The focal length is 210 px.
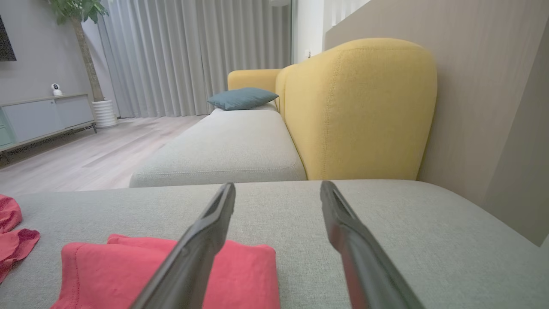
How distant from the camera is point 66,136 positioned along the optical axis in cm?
257.9

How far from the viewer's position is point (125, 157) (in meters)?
1.770

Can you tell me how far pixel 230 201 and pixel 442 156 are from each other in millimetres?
642

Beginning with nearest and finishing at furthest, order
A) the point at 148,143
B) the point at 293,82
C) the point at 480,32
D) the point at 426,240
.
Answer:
the point at 426,240 < the point at 480,32 < the point at 293,82 < the point at 148,143

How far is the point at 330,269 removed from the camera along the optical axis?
0.811 feet

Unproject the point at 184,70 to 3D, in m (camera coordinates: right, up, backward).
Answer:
(-1.468, 1.643, -3.399)

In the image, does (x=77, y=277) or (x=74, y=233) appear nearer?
(x=77, y=277)

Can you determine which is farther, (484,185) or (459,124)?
(459,124)

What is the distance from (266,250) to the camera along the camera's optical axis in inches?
9.09

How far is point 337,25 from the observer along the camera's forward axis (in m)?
1.313

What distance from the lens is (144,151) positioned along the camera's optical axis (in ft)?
6.271

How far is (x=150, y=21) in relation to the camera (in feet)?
10.202

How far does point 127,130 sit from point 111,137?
1.145 feet

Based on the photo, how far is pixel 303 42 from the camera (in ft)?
8.008

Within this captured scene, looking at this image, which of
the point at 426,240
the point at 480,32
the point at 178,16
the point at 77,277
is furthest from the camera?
the point at 178,16

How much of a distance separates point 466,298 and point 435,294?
0.031 meters

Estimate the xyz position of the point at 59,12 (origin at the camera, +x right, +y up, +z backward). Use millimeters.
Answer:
(-2628, 1945, -2381)

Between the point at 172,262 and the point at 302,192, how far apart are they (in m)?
0.372

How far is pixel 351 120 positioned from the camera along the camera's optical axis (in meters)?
0.531

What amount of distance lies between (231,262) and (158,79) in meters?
4.043

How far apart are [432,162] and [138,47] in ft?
13.663

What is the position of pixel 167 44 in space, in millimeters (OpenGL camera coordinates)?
(-1686, 1983, -3255)
